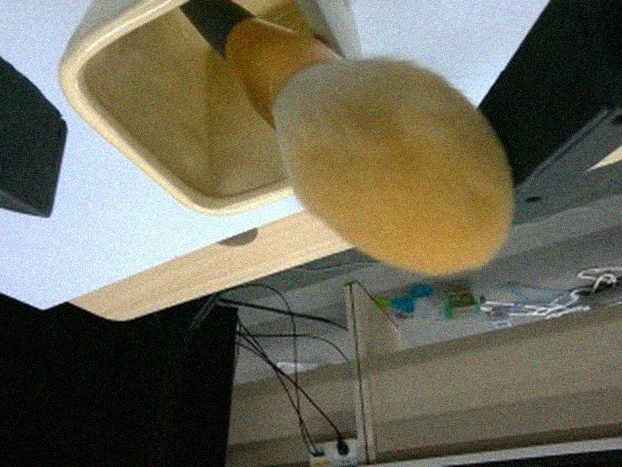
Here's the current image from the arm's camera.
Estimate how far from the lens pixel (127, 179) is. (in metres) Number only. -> 0.31
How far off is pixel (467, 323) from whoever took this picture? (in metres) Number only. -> 2.04
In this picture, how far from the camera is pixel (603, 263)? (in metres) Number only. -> 1.69
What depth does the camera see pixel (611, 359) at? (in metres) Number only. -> 1.18
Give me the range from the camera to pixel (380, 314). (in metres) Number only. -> 1.87
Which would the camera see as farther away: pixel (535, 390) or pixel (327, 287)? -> pixel (327, 287)
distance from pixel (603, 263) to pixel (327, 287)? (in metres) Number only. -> 1.10
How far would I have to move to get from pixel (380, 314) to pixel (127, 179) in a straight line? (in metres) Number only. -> 1.67
